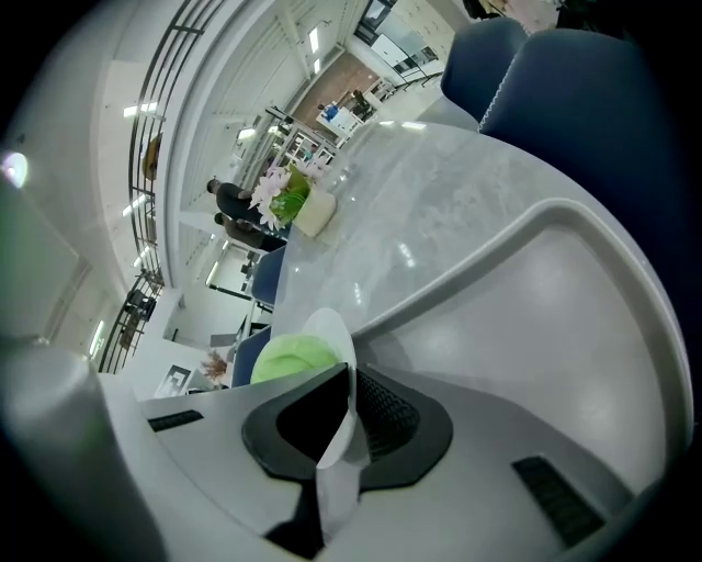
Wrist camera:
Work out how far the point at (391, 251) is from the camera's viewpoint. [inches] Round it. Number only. 8
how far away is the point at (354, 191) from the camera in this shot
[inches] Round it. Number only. 13
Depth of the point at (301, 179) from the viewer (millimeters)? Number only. 351
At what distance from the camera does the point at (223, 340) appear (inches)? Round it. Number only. 43
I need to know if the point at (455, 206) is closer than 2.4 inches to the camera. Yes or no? No
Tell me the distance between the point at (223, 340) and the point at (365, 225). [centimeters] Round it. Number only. 145
